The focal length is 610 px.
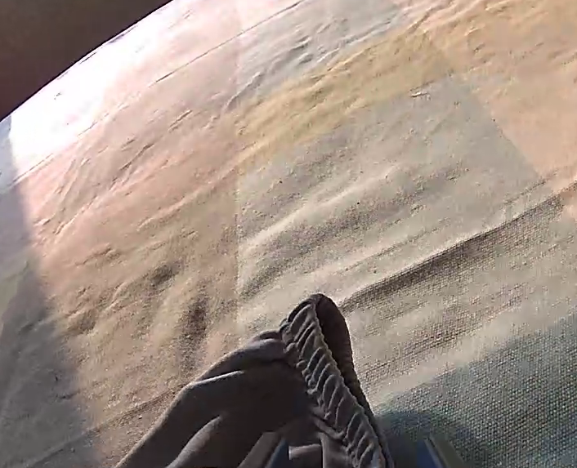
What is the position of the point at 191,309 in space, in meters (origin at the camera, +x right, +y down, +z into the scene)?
(-0.057, 0.043, 0.354)

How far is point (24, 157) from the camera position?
36.33 inches

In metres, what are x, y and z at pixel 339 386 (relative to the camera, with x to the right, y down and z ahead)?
(0.016, 0.050, 0.194)

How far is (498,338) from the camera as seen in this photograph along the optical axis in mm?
227

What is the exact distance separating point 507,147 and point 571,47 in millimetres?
108

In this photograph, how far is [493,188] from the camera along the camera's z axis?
29.6 centimetres

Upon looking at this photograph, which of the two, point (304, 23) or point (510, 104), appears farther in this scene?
point (304, 23)

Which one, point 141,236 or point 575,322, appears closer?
point 575,322

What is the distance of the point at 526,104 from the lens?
1.095 ft

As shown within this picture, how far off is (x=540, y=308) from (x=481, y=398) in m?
0.045

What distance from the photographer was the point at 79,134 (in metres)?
0.810

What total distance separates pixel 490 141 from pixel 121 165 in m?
0.390

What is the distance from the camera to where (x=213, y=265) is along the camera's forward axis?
37.6 centimetres

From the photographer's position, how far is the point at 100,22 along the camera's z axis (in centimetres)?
233.6

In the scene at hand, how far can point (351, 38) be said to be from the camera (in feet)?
1.778

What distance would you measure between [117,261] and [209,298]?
5.09 inches

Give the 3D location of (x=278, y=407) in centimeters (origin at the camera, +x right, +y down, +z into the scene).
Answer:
(-0.4, 6.2, 21.3)

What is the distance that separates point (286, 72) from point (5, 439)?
1.270 ft

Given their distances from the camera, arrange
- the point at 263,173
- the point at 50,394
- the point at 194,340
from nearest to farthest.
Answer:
1. the point at 194,340
2. the point at 50,394
3. the point at 263,173

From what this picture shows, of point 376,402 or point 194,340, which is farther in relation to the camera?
point 194,340

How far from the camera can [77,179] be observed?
65.4cm

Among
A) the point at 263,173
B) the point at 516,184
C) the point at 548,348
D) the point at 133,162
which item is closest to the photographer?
the point at 548,348

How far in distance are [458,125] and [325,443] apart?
0.742 ft
